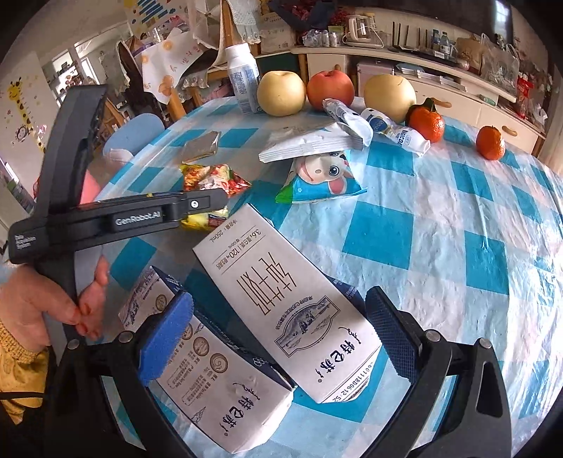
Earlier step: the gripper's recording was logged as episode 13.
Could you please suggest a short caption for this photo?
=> Packages and fruit on a checkered tablecloth
the blue cartoon snack bag at x=324, y=180 or the point at x=333, y=273 nearer to camera
=> The point at x=333, y=273 is in front.
What's the distance between the point at x=259, y=64 and the blue cartoon snack bag at x=324, y=180?
=> Roughly 1.56m.
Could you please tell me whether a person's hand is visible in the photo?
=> Yes, at the left
Which one is less deep in the scene, the point at x=140, y=129 or the white pouch at x=310, y=143?
=> The nearer one is the white pouch at x=310, y=143.
Do you think the point at x=406, y=66 or the point at x=203, y=363 is closer to the camera?
=> The point at x=203, y=363 is nearer.
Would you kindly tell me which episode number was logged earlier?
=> Episode 13
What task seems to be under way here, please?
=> Handling packaged items with a hand-held gripper
